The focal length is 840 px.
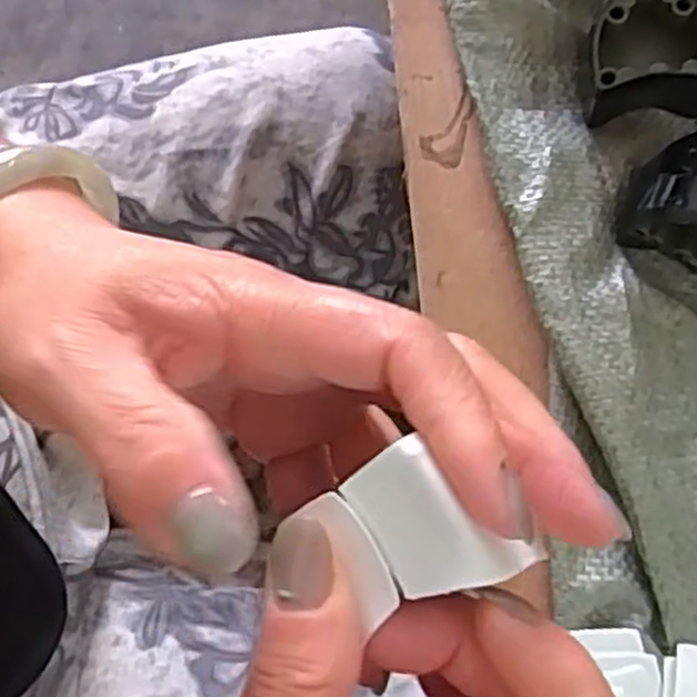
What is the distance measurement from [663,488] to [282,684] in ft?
0.468

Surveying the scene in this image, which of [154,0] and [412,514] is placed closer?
[412,514]

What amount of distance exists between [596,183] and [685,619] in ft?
0.472

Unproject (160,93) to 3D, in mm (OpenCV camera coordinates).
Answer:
(-100, -136, 437)

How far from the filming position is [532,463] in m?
0.181

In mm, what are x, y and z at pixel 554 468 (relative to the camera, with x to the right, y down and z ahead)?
(44, 25, 179)

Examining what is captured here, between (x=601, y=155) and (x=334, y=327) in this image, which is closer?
(x=334, y=327)

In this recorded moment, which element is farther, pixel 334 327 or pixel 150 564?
pixel 150 564

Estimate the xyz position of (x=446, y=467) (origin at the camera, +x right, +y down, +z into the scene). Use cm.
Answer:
(1.9, 2.3, 16.9)

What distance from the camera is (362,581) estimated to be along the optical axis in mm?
180

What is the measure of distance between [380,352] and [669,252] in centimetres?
15.7

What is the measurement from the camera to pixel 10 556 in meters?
0.346

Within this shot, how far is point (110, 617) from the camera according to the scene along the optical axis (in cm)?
41.0

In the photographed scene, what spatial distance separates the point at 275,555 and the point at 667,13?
0.226m

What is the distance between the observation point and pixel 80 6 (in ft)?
3.650

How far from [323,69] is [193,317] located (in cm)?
29.5

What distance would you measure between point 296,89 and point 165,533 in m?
0.323

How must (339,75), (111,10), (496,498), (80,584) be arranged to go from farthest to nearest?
1. (111,10)
2. (339,75)
3. (80,584)
4. (496,498)

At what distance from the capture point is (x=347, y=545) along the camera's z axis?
0.181m

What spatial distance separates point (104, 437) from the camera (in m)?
0.169

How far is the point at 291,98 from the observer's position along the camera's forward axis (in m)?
0.435

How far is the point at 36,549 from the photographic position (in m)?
0.357

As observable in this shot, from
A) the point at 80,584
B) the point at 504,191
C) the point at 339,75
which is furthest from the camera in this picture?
the point at 339,75
